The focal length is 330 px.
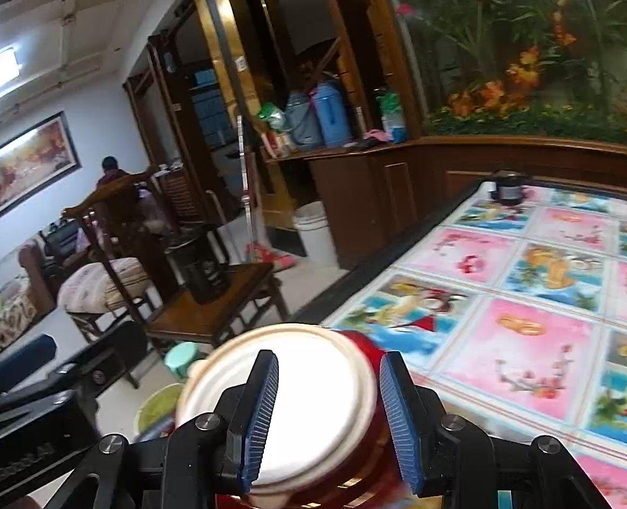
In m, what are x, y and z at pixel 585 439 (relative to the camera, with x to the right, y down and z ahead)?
(0.199, 0.131, 0.151)

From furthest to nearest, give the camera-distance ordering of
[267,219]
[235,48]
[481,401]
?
1. [267,219]
2. [235,48]
3. [481,401]

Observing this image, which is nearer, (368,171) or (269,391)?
(269,391)

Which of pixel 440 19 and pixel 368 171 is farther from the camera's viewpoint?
pixel 368 171

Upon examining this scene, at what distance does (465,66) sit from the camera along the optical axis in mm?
1123

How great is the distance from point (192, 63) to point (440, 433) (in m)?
5.580

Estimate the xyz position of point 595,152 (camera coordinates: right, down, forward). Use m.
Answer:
(1.000, -0.398, 0.828)

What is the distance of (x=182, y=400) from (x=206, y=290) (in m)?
0.890

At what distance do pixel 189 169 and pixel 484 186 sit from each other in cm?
342.7

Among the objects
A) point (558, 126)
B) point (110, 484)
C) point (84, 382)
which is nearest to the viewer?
point (110, 484)

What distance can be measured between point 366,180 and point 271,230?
107.9 cm

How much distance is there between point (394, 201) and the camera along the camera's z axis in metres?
1.558

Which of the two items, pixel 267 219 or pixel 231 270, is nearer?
pixel 231 270

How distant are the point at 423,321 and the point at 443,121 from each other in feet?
4.196

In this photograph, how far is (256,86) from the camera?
189.5 centimetres

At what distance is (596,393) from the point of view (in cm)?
17.8

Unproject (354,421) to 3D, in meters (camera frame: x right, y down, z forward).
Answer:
(0.024, 0.099, 0.177)

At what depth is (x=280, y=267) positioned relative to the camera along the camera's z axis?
2253 millimetres

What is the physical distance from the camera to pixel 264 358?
0.116 metres

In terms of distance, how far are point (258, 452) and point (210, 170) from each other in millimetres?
3822

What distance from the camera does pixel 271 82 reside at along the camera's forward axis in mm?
1958

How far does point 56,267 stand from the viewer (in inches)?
117.80

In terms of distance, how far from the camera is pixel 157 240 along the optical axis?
3.841 feet
